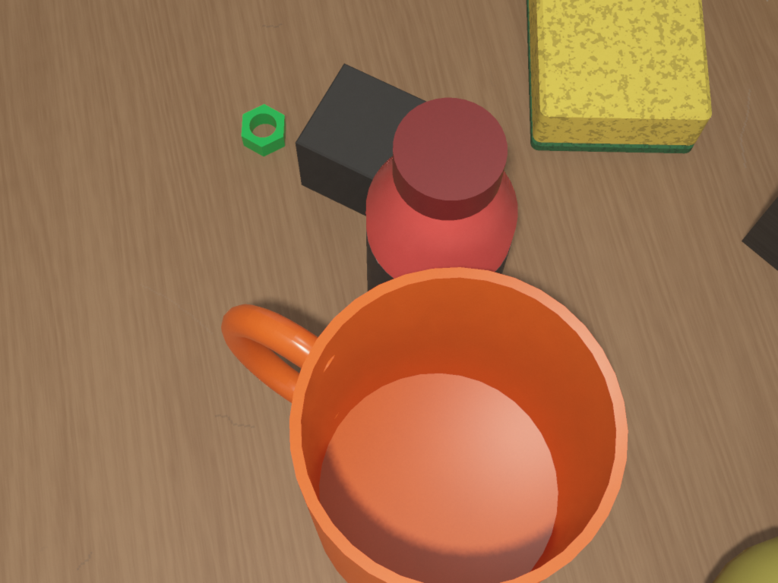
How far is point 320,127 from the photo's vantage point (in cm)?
39.1

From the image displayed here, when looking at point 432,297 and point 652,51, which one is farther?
point 652,51

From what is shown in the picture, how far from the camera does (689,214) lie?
1.381 ft

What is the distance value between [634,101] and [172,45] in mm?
183

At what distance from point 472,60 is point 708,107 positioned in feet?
0.313

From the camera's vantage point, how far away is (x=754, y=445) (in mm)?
391

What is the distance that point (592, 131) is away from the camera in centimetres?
41.3

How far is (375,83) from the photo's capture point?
15.64 inches

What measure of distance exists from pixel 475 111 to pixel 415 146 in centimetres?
1.9

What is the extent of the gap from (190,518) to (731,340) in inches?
8.03

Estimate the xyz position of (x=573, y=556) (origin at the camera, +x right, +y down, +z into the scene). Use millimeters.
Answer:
(46, 66, 277)

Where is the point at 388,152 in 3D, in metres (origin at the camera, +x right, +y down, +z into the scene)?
(0.000, -0.049, 0.388)

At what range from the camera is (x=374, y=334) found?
1.080 feet

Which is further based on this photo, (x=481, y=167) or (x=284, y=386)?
(x=284, y=386)

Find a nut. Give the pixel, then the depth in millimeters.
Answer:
(262, 118), 428 millimeters

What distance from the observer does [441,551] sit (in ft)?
1.226

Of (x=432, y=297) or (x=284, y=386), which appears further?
(x=284, y=386)

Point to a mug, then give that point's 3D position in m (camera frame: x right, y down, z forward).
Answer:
(446,427), at (0.020, 0.048, 0.388)

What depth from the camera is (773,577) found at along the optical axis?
32.5 centimetres
